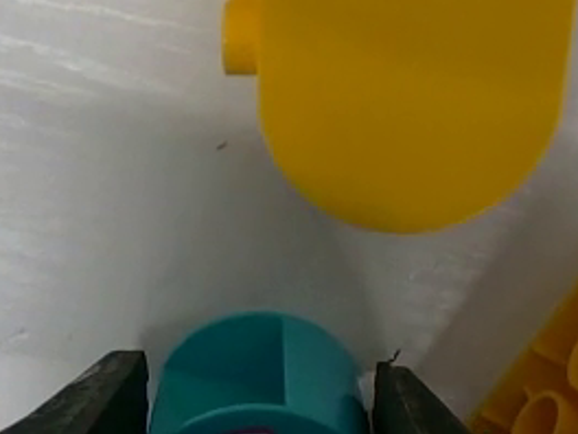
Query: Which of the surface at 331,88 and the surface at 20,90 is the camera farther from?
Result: the surface at 20,90
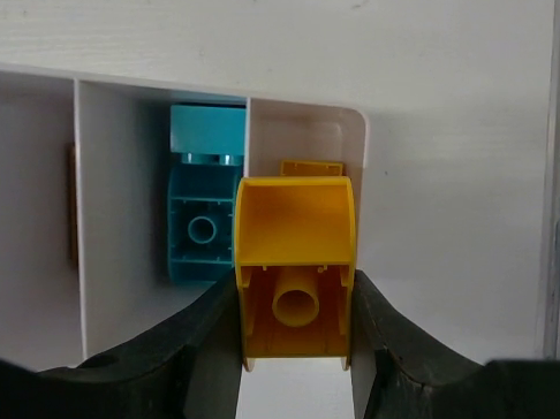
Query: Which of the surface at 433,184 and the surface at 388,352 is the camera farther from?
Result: the surface at 433,184
